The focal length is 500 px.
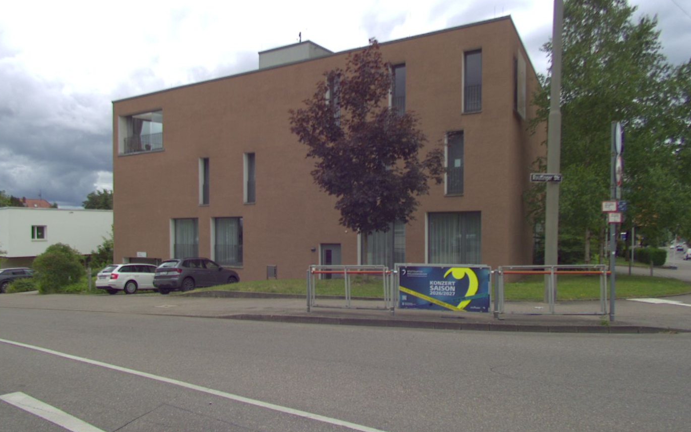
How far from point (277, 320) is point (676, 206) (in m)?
14.9

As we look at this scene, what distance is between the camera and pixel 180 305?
641 inches

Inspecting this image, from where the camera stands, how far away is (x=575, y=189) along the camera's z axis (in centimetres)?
1891

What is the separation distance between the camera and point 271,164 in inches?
981

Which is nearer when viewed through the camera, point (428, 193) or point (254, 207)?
point (428, 193)

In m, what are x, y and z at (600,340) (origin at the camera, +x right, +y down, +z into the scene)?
(4.21, 2.02, 8.76)

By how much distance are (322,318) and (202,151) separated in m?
18.5

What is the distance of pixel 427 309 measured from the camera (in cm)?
1056

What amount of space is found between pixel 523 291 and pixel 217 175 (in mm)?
17187

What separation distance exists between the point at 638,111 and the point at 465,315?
13.3 meters

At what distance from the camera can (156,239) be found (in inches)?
1118

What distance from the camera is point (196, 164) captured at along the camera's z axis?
89.2 ft

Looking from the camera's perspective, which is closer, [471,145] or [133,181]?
[471,145]

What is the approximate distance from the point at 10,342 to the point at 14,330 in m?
2.15

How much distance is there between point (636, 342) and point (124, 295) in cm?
2132

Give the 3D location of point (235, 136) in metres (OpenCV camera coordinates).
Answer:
(-5.80, -4.06, 25.98)

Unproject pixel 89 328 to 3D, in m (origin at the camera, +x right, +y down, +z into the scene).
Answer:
(-6.06, 2.58, 11.20)

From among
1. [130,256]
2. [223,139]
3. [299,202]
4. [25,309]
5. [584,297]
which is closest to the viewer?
[584,297]

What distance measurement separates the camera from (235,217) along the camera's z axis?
84.6 feet

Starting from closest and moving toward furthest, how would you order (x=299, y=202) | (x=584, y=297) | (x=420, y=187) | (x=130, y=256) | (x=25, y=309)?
1. (x=584, y=297)
2. (x=420, y=187)
3. (x=25, y=309)
4. (x=299, y=202)
5. (x=130, y=256)

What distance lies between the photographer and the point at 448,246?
21.6 meters

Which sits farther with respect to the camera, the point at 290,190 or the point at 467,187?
the point at 290,190

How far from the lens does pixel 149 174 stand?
28784 millimetres
